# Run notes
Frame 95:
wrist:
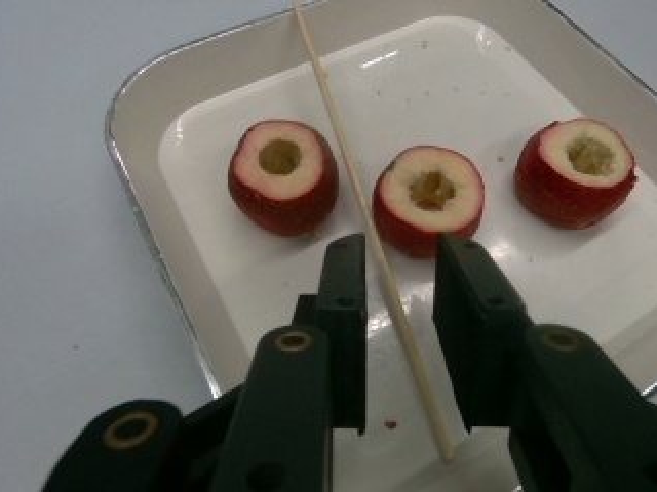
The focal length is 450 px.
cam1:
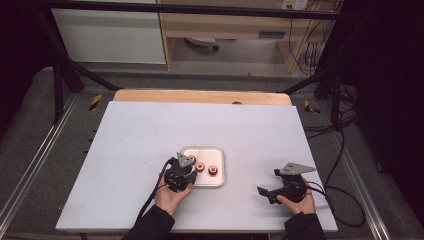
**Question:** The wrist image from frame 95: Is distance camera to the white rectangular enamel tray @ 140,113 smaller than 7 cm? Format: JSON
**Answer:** {"result": false}

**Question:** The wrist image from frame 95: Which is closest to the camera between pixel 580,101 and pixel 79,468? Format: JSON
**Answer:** {"result": "pixel 79,468"}

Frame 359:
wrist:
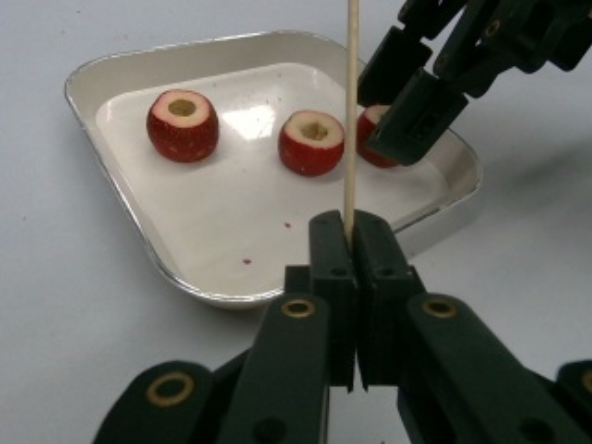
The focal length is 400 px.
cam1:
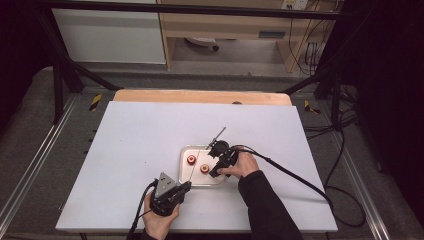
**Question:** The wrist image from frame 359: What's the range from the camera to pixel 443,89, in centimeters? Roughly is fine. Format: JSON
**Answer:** {"result_cm": 15}

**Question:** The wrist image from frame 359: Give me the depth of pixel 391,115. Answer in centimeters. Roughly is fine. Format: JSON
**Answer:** {"result_cm": 16}

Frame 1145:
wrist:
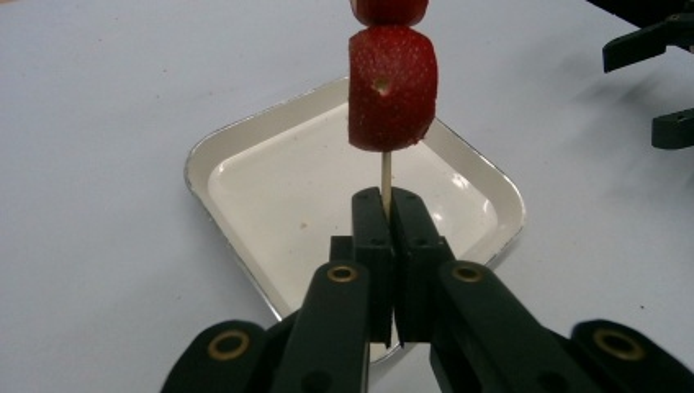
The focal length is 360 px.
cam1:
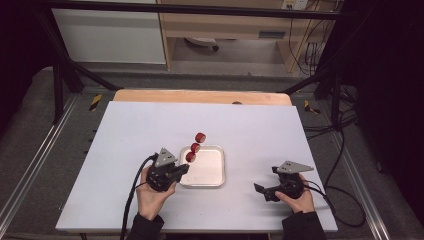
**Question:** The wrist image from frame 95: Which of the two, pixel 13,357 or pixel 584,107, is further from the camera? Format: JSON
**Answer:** {"result": "pixel 584,107"}

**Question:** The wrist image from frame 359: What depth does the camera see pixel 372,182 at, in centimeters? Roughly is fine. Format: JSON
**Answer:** {"result_cm": 19}

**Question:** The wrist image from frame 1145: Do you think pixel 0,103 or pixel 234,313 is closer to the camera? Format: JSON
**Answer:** {"result": "pixel 234,313"}

